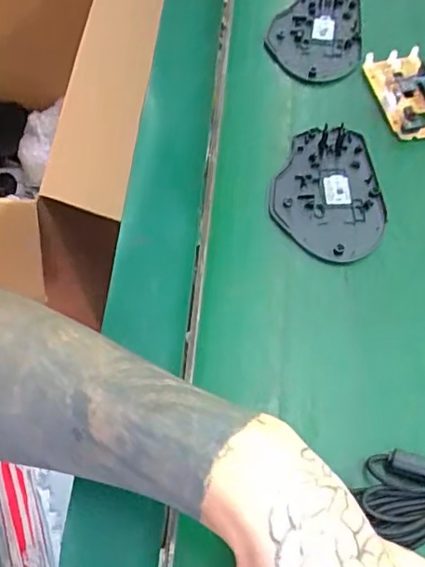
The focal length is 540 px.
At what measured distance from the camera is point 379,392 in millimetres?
309

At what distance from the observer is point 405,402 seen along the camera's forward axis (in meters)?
0.306

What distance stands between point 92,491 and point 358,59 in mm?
384

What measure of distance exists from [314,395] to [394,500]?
0.071m

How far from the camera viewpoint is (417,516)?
0.872ft

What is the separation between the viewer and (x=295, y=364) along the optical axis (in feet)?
1.061

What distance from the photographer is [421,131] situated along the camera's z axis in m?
0.418

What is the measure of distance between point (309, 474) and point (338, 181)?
241mm

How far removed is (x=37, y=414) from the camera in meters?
0.224

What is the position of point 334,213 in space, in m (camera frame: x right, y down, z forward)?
(0.081, -0.045, 0.378)

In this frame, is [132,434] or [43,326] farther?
[43,326]

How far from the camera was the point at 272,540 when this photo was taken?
18.1cm

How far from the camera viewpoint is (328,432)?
0.297m

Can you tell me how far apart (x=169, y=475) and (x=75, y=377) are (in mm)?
59

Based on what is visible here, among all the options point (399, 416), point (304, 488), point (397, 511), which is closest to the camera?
point (304, 488)

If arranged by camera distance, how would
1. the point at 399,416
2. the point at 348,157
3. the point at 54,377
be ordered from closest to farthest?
1. the point at 54,377
2. the point at 399,416
3. the point at 348,157

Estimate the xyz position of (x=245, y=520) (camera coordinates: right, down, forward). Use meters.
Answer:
(0.012, 0.084, 0.183)

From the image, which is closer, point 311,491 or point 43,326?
point 311,491

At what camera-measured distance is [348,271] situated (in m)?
0.355

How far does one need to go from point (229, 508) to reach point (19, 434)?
10.4cm

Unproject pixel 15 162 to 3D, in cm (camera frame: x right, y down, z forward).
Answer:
(-32.8, -19.7, 92.7)

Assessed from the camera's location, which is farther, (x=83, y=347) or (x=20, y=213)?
(x=20, y=213)

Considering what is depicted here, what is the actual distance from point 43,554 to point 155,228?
0.858 feet
